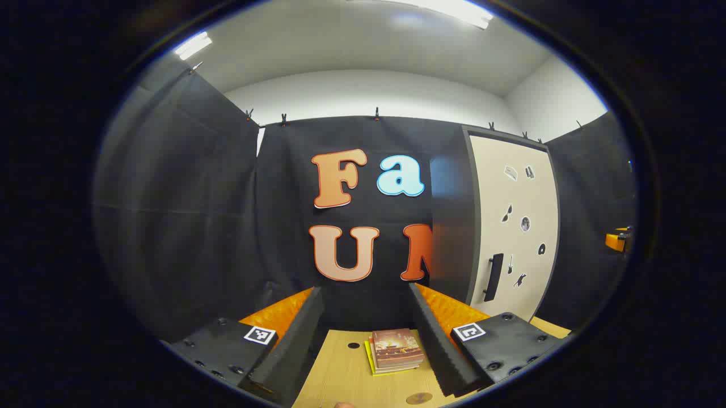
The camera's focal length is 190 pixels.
| closest to lens, pixel (x=433, y=106) or pixel (x=307, y=250) | pixel (x=307, y=250) |
| the handle camera depth (centimetres) | 30.6 |
| pixel (x=288, y=265) camera range (centimetres) | 86.8 |
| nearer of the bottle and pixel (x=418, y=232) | no bottle in view |
| can see the cabinet | true |
